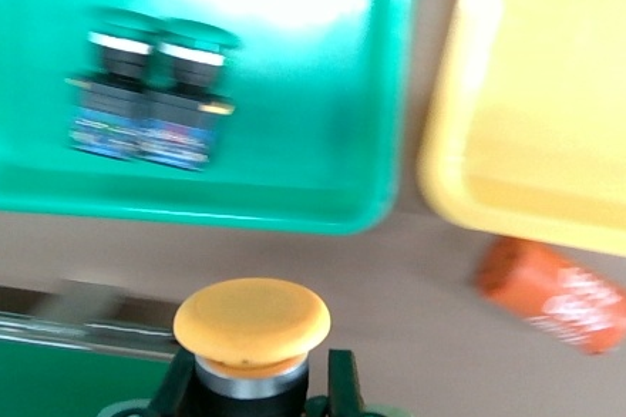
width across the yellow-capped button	0.040 m
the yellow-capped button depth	0.140 m
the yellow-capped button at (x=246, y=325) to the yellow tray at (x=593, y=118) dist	0.272 m
